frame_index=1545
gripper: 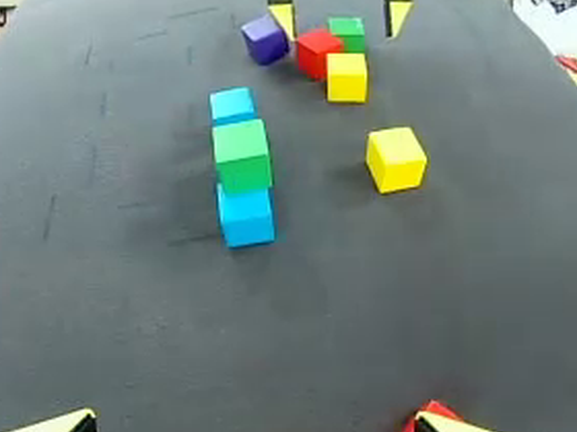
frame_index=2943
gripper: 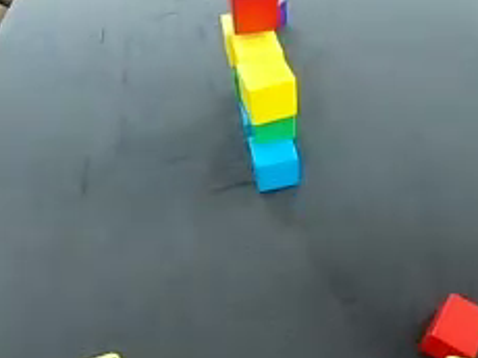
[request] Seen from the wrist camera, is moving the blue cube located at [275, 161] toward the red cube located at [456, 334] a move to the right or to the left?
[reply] Right
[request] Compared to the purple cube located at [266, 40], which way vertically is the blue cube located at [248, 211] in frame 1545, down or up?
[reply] Down
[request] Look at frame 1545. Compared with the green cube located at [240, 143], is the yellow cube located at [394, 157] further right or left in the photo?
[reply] Right
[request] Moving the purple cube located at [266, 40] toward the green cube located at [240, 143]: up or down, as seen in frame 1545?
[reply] Down
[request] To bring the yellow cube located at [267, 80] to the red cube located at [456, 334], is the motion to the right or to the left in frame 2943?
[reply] Right
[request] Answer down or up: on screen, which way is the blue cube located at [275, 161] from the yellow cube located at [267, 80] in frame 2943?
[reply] Down
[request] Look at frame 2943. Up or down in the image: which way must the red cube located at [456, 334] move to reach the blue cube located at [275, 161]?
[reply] Up
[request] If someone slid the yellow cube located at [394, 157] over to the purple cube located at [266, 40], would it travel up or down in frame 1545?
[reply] Up
